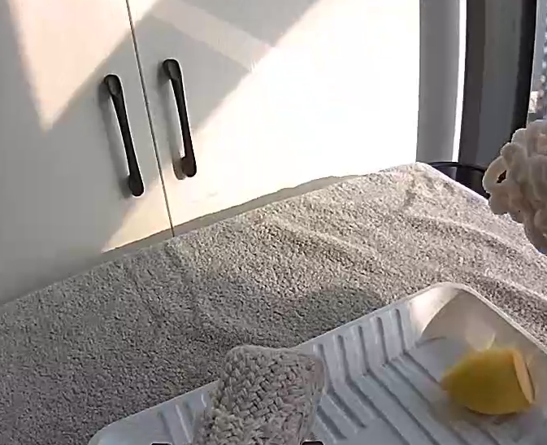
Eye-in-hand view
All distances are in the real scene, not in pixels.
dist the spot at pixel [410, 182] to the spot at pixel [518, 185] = 370 mm
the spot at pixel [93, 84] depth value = 453 mm
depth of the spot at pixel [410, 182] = 544 mm
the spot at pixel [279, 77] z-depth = 558 mm
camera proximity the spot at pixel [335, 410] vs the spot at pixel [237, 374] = the spot at pixel [237, 374]
